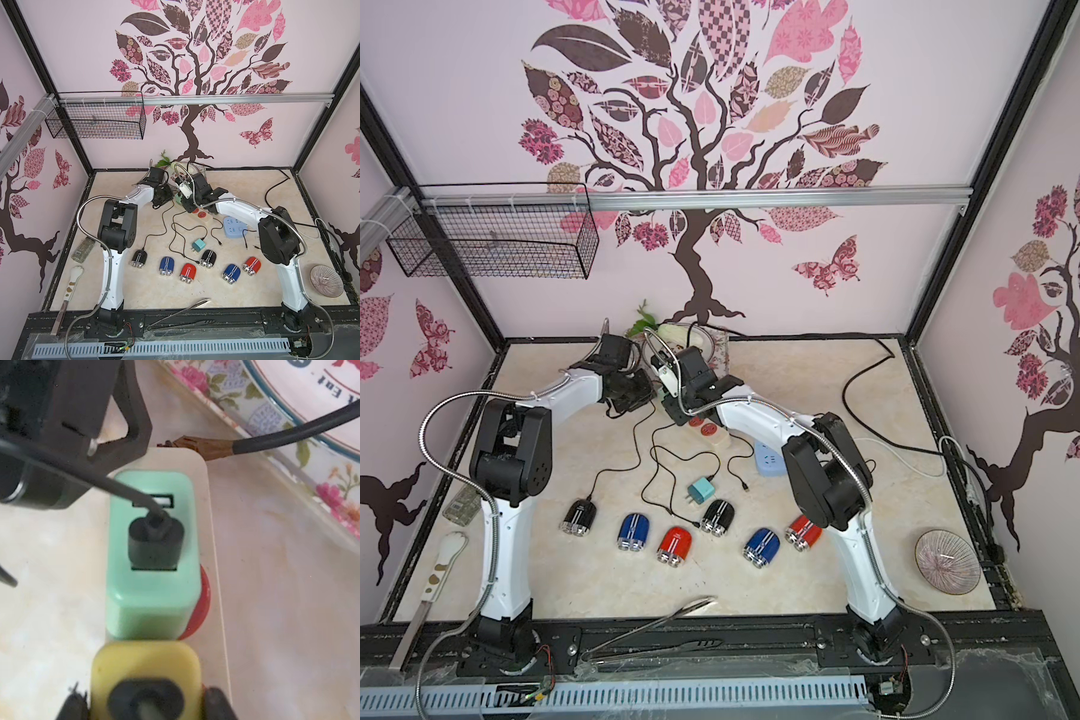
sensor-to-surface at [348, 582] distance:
8.9in
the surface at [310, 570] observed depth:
8.8in
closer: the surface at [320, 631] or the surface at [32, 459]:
the surface at [32, 459]
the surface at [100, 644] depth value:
7.7in
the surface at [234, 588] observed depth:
8.4in
